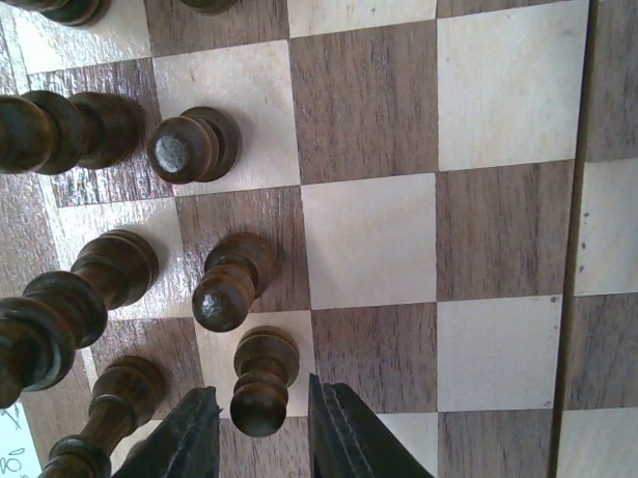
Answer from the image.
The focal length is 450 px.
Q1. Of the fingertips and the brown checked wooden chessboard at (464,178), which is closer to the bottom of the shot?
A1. the fingertips

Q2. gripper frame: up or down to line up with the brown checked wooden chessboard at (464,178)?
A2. up

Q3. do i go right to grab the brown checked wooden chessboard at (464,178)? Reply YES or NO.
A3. YES

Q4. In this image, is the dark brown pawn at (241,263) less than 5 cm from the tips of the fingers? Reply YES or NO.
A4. YES

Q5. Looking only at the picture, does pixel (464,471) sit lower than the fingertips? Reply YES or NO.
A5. YES

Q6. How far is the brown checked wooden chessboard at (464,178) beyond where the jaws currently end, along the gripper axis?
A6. 24 mm

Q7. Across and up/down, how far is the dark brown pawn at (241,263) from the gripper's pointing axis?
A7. left by 7 mm, up by 29 mm

